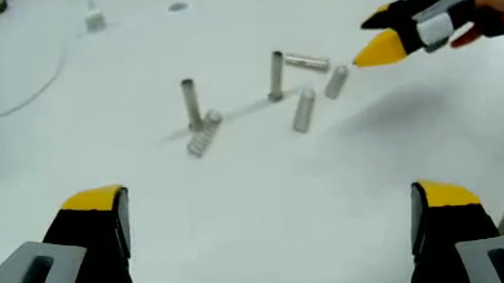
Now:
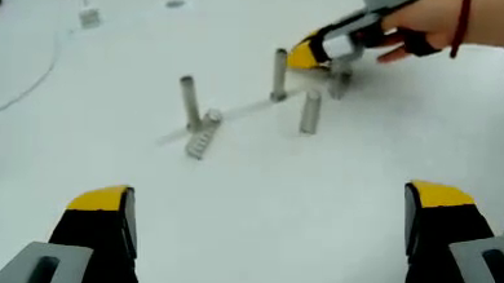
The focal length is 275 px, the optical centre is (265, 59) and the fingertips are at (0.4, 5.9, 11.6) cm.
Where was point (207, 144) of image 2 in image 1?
[207, 142]
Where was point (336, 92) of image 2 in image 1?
[331, 92]
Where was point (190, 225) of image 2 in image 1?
[190, 219]
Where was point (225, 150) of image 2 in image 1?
[225, 148]
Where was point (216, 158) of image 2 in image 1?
[216, 156]
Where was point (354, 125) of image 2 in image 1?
[349, 124]
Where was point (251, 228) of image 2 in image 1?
[248, 221]
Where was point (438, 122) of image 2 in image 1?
[436, 120]
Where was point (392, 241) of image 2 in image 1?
[394, 240]
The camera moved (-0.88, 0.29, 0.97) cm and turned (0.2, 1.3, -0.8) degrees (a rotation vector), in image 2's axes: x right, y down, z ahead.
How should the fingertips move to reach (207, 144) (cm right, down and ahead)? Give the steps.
Same point in image 1: (207, 142)
Lens distortion: small
With the camera's turn undone = (207, 142) rotated by (-0.2, -1.3, 0.8) degrees = (199, 143)
Disparity in x = 199 - 207 = -8 px, too small to triangulate
Depth: about 23.6 cm
Right of the camera: about -5.2 cm
Down from the camera: about 7.7 cm
Offset = (right, down, depth) - fingertips = (-5.2, 7.7, 23.6) - (0.4, 5.9, 11.6) = (-5.6, 1.8, 12.0) cm
Between the fingers? no
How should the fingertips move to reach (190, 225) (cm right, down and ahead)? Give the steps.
Same point in image 1: (190, 219)
Lens distortion: too large to triangulate
Depth: about 16.9 cm
Right of the camera: about -5.5 cm
Down from the camera: about 12.2 cm
Offset = (right, down, depth) - fingertips = (-5.5, 12.2, 16.9) - (0.4, 5.9, 11.6) = (-5.9, 6.3, 5.3) cm
Between the fingers? no
